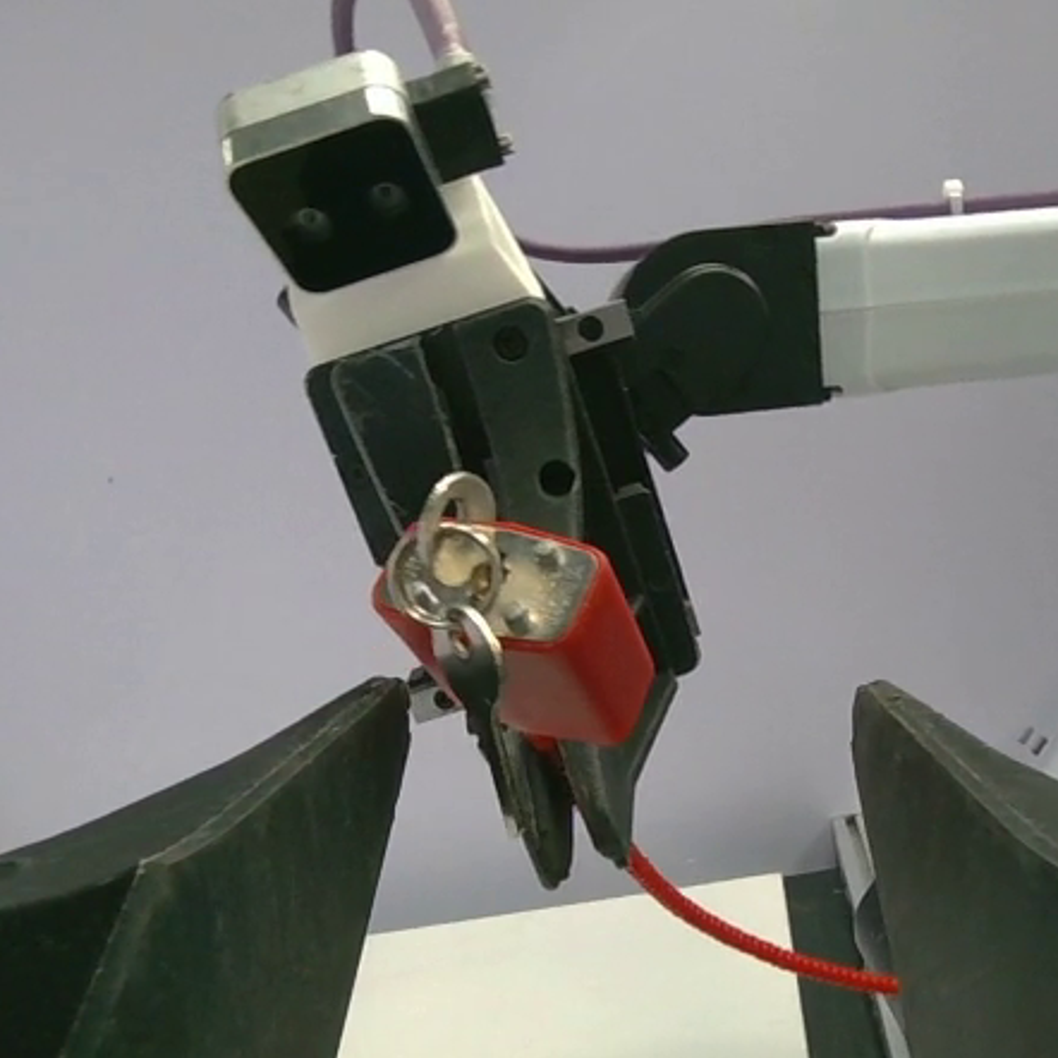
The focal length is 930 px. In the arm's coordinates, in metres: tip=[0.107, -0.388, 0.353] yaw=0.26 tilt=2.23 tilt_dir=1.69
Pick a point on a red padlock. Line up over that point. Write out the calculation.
Red padlock: at (578, 664)
Going straight down, the gripper lands: below the image
Error right in the image ≈ -0.003 m
Error up in the image ≈ -0.025 m, ignoring height (the point only appears above the landing spot because of the viewpoint)
Image right, in the arm's axes = (cos(yaw), sin(yaw)) = (cos(0.26), sin(0.26)) = (0.966, 0.257)
Image up, in the arm's axes = (-sin(yaw), cos(yaw)) = (-0.257, 0.966)
Move = error right · image right + error up · image up = -0.003 · (0.966, 0.257) + (-0.025) · (-0.257, 0.966) = (0.004, -0.025) m
Goal = tip + move = (0.107, -0.388) + (0.004, -0.025) = (0.111, -0.413) m
Length of the move = √(0.004² + (-0.025)²) = 0.025 m
Lined up already (within 0.02 m)? 0.025 ≥ 0.02, so no
